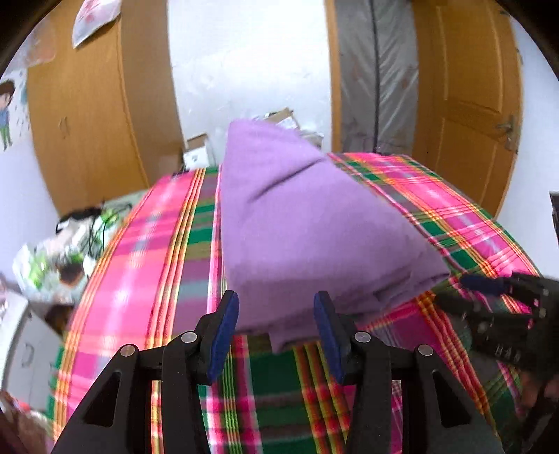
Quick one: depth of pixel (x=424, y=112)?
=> roughly 46.9 in
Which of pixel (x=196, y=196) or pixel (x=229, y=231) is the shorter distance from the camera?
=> pixel (x=229, y=231)
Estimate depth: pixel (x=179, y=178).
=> roughly 20.1 in
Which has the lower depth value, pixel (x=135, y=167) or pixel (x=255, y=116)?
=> pixel (x=135, y=167)
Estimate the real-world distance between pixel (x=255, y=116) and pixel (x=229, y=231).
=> roughly 48.5 in
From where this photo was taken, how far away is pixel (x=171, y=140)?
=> roughly 40.5 in
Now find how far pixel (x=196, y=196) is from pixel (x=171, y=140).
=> roughly 35.6 in
